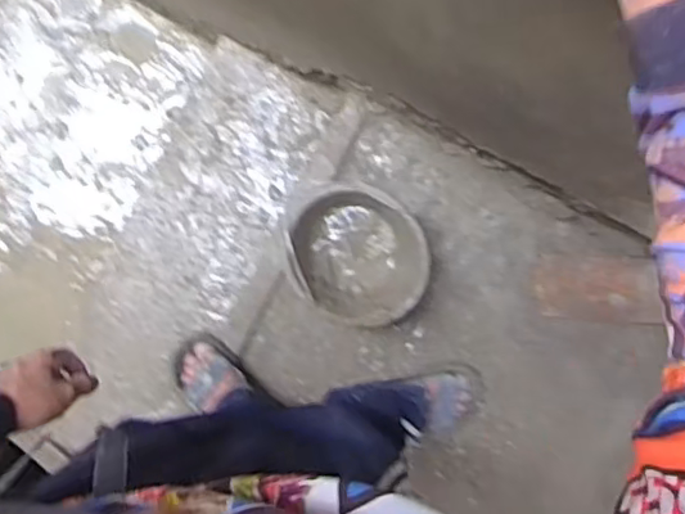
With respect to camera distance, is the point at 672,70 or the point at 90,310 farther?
the point at 90,310

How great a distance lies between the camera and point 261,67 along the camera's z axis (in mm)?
1541

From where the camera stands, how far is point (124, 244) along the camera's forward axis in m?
1.560

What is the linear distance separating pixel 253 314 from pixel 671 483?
3.769 ft

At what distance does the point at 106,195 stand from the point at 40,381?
1.114m

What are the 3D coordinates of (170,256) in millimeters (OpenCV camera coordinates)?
(-362, -1, 1555)

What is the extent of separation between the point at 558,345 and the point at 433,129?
502mm

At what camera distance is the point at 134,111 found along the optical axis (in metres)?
1.664

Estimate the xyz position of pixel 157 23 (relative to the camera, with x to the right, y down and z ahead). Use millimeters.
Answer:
(-418, -527, 1667)

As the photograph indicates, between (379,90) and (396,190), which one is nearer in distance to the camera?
(379,90)

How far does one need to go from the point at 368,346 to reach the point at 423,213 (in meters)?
0.284

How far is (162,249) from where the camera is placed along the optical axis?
1.549 m

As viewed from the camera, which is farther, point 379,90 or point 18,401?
point 379,90

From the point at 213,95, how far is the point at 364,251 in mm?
467

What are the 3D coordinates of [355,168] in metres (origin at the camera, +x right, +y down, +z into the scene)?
(0.025, -0.170, 1.422)

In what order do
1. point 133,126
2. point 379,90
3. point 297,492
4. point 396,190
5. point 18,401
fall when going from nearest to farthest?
point 297,492 < point 18,401 < point 379,90 < point 396,190 < point 133,126

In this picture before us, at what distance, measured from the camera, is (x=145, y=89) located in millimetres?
1669

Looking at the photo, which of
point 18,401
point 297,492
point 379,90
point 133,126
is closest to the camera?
point 297,492

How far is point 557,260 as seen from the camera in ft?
4.778

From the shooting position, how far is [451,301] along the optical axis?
57.80 inches

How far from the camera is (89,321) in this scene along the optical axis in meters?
1.572

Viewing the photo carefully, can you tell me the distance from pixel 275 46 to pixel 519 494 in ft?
3.367

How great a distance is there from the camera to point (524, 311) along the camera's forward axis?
1.479 m
